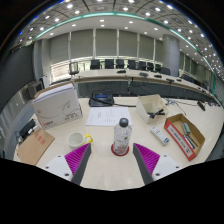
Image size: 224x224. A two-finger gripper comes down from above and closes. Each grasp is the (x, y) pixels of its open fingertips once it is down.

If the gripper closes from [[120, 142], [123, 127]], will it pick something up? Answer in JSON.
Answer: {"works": false, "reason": "finger_hits_object"}

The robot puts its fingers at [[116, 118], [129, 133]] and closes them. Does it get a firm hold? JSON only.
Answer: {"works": true}

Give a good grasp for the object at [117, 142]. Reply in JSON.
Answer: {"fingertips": [[110, 126], [135, 129]]}

